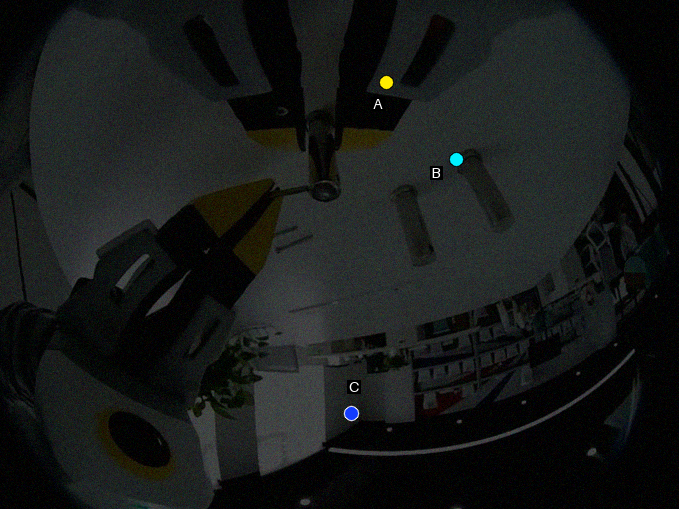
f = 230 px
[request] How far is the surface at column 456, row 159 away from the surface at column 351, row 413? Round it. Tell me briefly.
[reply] My estimate is 19 ft.
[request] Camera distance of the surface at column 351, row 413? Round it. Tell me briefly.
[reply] I'd estimate 14 ft.
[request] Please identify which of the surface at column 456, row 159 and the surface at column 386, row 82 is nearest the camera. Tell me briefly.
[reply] The surface at column 386, row 82, I think.
